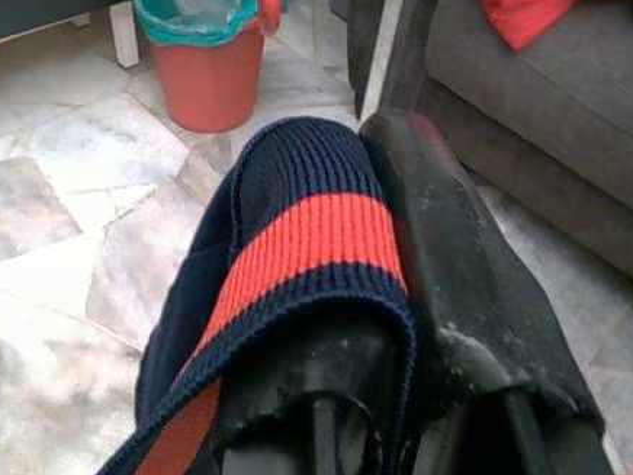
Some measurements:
What is the true 3D distance from the spot at pixel (606, 340) to the spot at pixel (61, 183)? Use a full sentence.
A straight line from the spot at pixel (606, 340) to the spot at pixel (61, 183) would be 96.5cm long.
How far is the orange waste bin at (206, 45) from where the picture was taken? Use a full sentence.
Along the camera's viewing axis, the orange waste bin at (206, 45) is 98.0cm out.
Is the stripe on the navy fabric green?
No, the stripe on the navy fabric is red-orange.
depth of the spot at pixel (39, 161)
Use a full sentence.
The spot at pixel (39, 161) sits 108.4cm from the camera.
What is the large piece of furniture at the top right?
It looks like a dark grey sofa.
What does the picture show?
A black gripper holds a dark navy ribbed fabric item with a red stripe above a stone-patterned floor, with a bin and a dark grey sofa in the background.
What is the depth value of the spot at pixel (606, 340)? Use a full sentence.
From the viewpoint of this photo, the spot at pixel (606, 340) is 95.7cm away.
